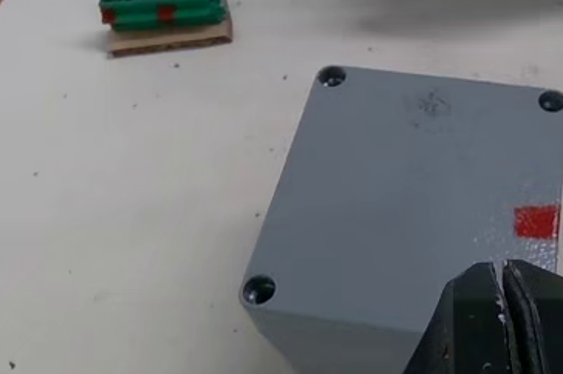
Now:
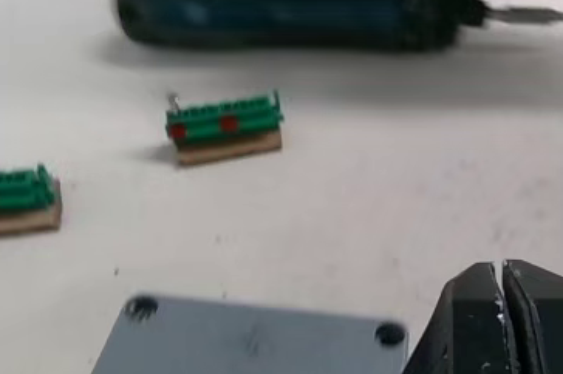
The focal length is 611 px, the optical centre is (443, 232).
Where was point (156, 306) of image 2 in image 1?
[345, 76]
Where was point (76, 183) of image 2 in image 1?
[240, 1]
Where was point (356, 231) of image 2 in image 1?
[501, 45]
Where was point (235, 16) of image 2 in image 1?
out of view
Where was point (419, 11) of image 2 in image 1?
out of view
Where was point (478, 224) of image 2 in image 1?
out of view
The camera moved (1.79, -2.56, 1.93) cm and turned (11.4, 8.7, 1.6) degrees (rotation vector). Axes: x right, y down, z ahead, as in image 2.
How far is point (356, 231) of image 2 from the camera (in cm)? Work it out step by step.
Same point in image 1: (501, 45)
Lens distortion: small
Corrected for the turn = (501, 45) rotated by (-11.4, -8.7, -1.6) degrees = (404, 172)
Shift in y = 172 - 231 = -59 px
Pixels from centre = 172 - 232 = -60 px
Depth = (focal length * move down - pixels from centre * move ahead) / shift = (611 * (-2.56) - (-60) * 1.93) / (-59) = (-1564.16 - (-115.8)) / (-59) = -1448.36 / (-59) = 24.5 cm
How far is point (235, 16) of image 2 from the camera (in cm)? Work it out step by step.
Same point in image 1: out of view, so can't triangulate
Depth by eye ~ 29.0 cm
